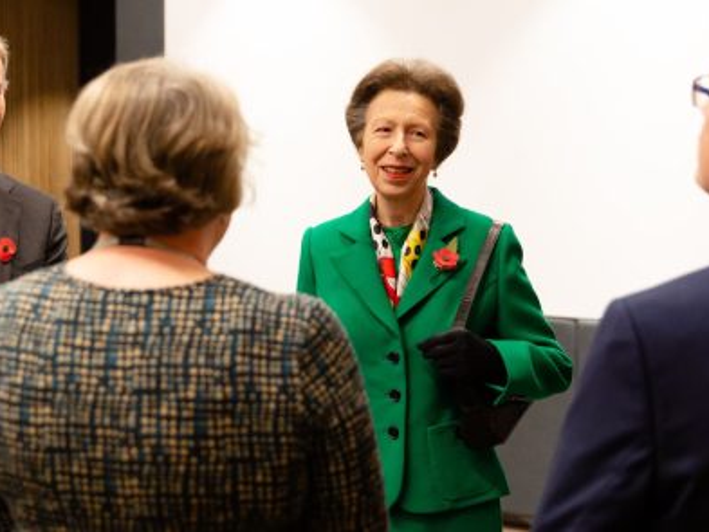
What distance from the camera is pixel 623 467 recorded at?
1.39 meters

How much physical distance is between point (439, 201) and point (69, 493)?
1491mm

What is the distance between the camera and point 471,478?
252 cm

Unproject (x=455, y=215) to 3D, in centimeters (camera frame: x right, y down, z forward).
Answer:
(22, -11, 271)

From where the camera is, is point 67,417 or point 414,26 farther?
point 414,26

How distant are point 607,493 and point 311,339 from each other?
1.24ft

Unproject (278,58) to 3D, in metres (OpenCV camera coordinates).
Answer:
(-0.29, -0.81, 4.75)

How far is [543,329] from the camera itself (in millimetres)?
2646

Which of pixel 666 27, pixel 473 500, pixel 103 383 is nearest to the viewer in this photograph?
pixel 103 383

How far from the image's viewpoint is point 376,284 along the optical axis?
2.65 meters

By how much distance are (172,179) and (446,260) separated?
4.10ft

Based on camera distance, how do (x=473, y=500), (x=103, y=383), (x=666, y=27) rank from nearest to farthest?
(x=103, y=383) < (x=473, y=500) < (x=666, y=27)

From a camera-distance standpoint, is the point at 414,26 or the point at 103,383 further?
the point at 414,26

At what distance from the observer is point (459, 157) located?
483 cm

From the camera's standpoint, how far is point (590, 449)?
1.41m

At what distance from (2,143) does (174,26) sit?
15.6 feet

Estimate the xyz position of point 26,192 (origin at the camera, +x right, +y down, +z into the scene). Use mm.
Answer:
(-888, -200, 3281)

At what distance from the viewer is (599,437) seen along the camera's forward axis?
4.60ft

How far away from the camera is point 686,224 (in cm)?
451

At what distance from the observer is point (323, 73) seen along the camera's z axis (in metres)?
4.73

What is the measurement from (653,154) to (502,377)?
229 cm

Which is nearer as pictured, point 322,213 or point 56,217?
point 56,217

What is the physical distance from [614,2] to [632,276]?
3.32 feet
